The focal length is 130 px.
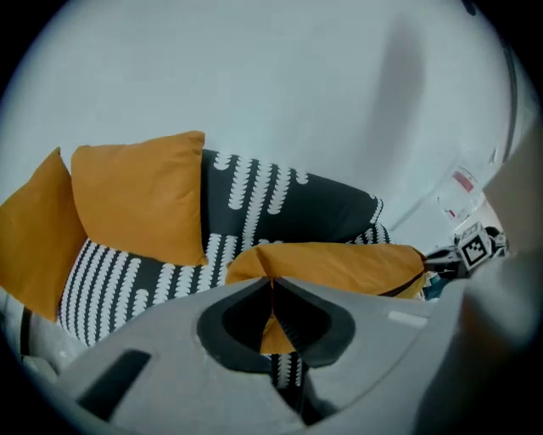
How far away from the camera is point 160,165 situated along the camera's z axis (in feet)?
0.692

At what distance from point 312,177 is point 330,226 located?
24.1 centimetres

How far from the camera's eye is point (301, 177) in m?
0.435

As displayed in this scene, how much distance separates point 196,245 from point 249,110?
43.1 centimetres

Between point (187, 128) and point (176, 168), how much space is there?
0.702ft

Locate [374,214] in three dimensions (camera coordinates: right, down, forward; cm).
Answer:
(52.8, -0.7, 56.1)

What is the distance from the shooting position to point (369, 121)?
0.326 m

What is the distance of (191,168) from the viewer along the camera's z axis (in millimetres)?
252

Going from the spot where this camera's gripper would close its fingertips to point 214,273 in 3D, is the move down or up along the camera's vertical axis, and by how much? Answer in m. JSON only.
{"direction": "down", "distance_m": 0.145}

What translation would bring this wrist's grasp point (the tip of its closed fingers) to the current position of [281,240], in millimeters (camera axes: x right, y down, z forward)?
(30, 54, 451)

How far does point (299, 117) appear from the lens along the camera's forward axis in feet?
1.093

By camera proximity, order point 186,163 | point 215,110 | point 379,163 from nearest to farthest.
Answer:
point 186,163 → point 215,110 → point 379,163

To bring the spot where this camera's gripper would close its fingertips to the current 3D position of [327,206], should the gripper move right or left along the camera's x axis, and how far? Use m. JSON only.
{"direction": "right", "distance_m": 0.209}

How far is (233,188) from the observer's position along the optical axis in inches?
15.87

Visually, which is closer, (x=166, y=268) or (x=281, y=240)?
(x=166, y=268)

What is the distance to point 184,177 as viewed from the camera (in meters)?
0.247

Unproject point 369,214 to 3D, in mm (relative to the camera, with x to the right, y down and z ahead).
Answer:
(486, -7, 553)

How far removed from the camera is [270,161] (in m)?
0.430

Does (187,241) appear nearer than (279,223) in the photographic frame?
Yes

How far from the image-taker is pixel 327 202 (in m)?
0.482

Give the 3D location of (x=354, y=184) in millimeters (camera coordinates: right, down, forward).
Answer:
(370, -141, 516)

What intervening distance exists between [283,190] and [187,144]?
308mm

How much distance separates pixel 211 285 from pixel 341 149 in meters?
0.652

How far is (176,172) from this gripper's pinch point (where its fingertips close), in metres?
0.291

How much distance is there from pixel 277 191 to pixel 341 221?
1.099 ft

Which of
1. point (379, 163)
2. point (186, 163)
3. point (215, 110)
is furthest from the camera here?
point (379, 163)

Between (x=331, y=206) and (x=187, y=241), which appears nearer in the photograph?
(x=187, y=241)
